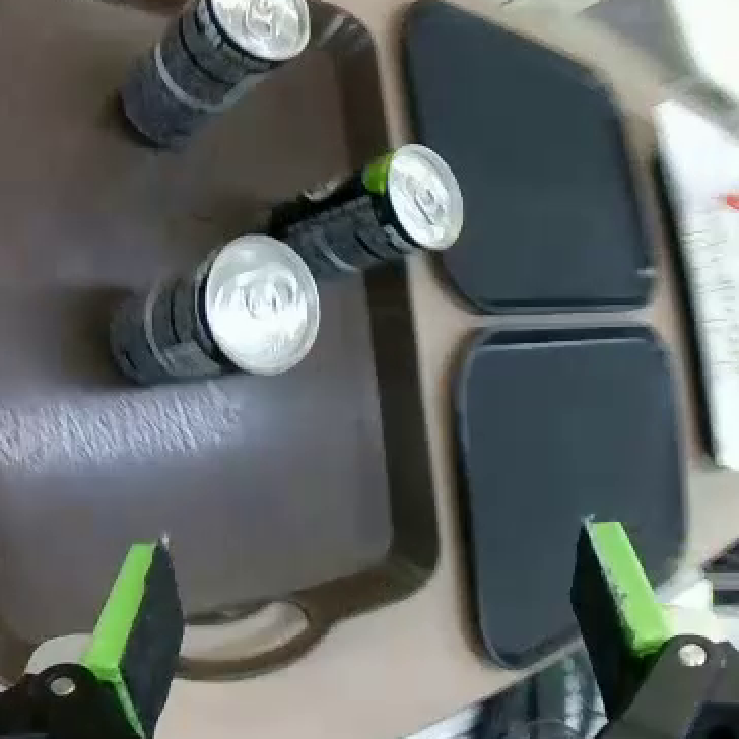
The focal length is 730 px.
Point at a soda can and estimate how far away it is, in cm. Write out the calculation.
Position in the image: (398, 208)
Edge pixels: (348, 176), (388, 261)
Apparent size = √((388 - 348)² + (261 - 176)²) = 94 px
True size ≈ 4.8 cm
Depth = focal length · true size / apparent size = 730 · 4.8 / 94 = 37.3 cm
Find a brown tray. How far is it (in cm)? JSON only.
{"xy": [287, 488], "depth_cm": 42.2}
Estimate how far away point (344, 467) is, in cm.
44.9
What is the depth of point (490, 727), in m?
0.70
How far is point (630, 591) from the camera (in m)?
0.11
